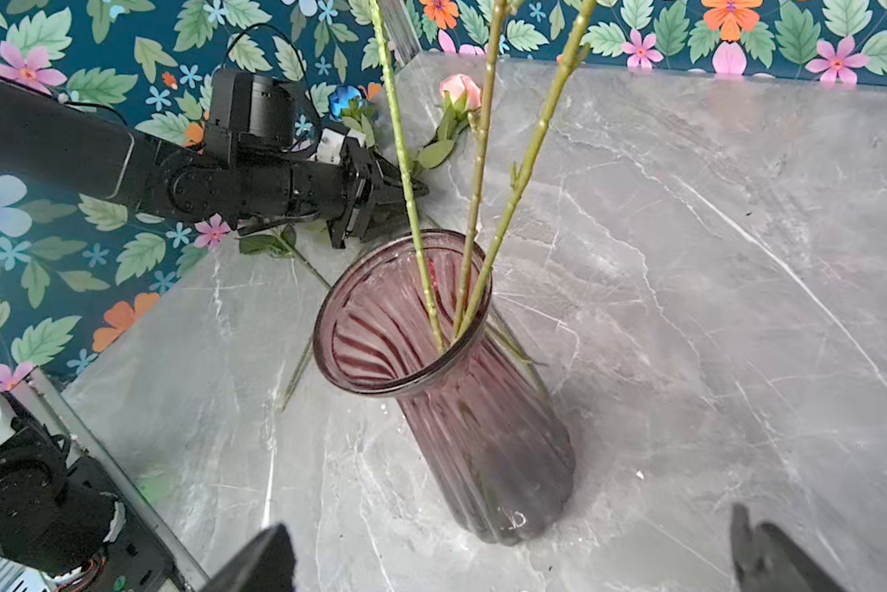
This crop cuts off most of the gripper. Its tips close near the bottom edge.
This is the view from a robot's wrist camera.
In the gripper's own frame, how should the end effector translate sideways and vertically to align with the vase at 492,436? 0.008 m left, 0.143 m down
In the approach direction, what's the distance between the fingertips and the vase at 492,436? 0.172 m
